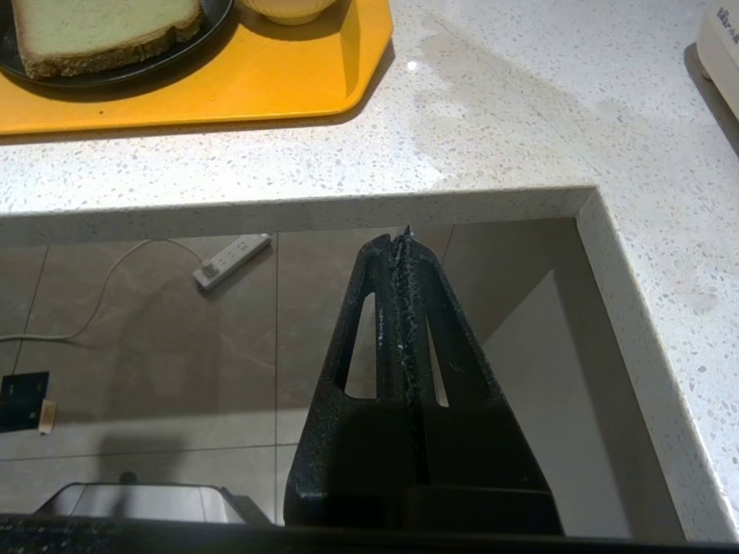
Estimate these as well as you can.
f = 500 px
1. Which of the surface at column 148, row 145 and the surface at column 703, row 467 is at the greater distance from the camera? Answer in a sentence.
The surface at column 148, row 145 is farther.
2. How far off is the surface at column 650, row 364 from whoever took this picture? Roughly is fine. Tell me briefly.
Estimated at 30 centimetres.
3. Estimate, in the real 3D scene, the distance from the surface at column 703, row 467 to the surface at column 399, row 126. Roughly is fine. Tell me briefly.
Looks like 28 centimetres.
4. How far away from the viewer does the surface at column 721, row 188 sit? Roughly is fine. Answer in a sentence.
The surface at column 721, row 188 sits about 35 centimetres away.
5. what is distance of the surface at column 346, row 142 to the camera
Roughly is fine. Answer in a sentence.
That's 36 centimetres.
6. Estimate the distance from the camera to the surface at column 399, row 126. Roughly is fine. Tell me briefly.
Close to 37 centimetres.
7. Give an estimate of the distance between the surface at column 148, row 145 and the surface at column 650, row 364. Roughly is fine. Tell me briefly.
Around 36 centimetres.
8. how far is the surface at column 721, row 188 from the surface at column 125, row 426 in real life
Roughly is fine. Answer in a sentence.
It's about 116 centimetres.
